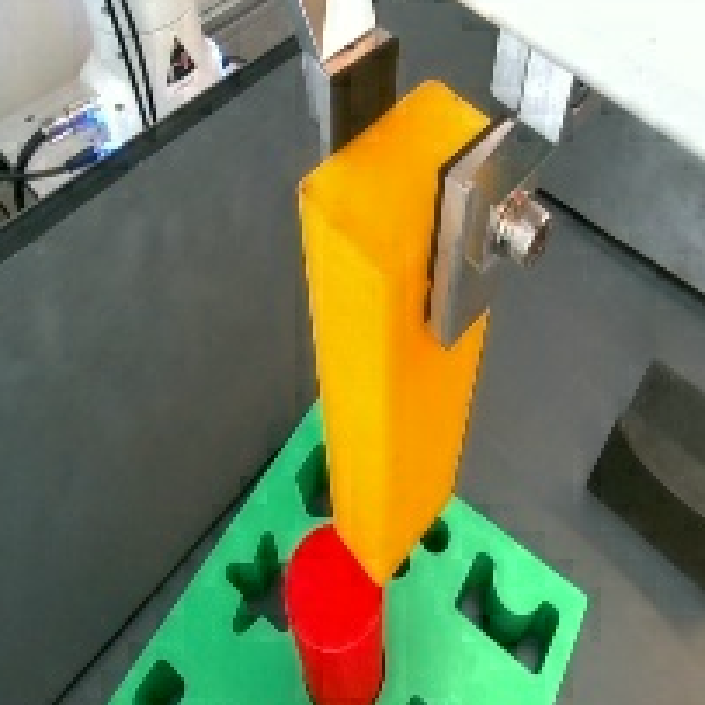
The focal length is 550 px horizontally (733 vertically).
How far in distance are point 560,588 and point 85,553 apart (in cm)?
33.7

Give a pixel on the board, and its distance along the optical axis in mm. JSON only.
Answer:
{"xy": [491, 703], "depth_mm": 330}

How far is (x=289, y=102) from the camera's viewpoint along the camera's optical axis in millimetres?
486

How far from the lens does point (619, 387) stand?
50.4cm

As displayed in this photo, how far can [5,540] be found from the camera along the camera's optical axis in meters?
0.369

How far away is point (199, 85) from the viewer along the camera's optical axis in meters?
0.607

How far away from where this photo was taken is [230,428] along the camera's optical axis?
453 millimetres

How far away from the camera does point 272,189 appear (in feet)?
1.559

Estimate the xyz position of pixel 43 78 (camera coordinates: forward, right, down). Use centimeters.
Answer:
(83.4, -46.6, -31.1)

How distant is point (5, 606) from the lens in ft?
1.207

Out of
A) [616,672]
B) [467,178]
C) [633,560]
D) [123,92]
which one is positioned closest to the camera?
[467,178]

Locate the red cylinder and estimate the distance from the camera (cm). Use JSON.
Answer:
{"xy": [338, 619], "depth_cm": 25.8}

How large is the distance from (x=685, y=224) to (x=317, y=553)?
49.0 cm

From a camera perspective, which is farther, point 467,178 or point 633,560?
point 633,560

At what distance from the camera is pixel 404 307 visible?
0.139 metres

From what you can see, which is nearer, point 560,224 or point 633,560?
point 633,560

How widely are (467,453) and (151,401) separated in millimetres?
264

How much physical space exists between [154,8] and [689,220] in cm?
56.3

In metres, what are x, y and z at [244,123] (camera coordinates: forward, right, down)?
(0.464, -0.090, -0.145)
